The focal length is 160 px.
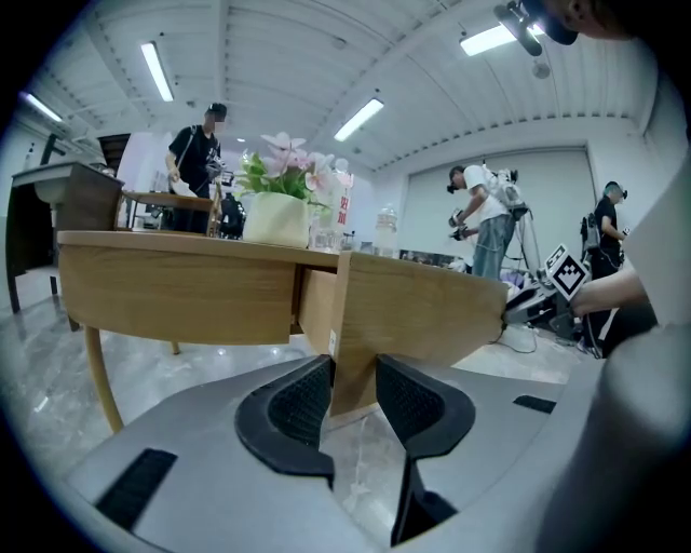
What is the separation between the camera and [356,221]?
466.4 cm

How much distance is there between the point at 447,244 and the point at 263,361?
3135 millimetres

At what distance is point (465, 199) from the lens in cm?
236.7

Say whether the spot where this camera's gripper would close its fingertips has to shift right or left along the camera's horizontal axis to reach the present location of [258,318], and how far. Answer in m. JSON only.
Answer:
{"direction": "left", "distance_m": 0.123}

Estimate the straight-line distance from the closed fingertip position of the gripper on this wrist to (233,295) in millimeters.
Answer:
159

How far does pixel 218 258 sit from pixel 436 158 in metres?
3.782

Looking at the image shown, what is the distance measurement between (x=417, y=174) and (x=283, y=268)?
406.0 centimetres

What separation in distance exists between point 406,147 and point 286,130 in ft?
8.327

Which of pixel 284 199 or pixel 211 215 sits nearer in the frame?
pixel 284 199

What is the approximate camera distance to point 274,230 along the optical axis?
201 millimetres

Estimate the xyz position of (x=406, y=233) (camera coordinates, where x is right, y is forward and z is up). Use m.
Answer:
(1.271, 3.413, 0.881)

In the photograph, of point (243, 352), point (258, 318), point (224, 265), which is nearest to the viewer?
point (224, 265)

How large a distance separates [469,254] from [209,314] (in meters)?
3.039

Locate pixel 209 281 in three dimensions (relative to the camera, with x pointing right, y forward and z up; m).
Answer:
(-0.158, 0.154, -0.009)

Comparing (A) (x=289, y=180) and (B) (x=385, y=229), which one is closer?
(A) (x=289, y=180)

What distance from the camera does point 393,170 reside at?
3526 millimetres

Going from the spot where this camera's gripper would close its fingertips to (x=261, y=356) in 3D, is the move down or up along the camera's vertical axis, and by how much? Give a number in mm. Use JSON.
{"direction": "down", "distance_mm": 315}

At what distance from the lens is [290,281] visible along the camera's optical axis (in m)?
0.199

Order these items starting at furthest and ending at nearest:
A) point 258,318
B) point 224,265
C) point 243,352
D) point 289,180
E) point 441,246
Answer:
point 441,246 > point 243,352 > point 289,180 > point 258,318 > point 224,265

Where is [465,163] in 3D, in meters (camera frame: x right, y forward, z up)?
(2.163, 2.280, 2.037)

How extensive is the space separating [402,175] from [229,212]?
4016 mm

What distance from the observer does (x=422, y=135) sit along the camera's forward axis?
2.319 m

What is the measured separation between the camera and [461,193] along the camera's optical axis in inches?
95.41

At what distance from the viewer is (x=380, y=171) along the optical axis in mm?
3897

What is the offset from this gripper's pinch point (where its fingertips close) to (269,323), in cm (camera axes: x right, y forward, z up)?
(-11.2, 8.8, -1.2)

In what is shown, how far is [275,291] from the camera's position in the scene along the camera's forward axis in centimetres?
19.3
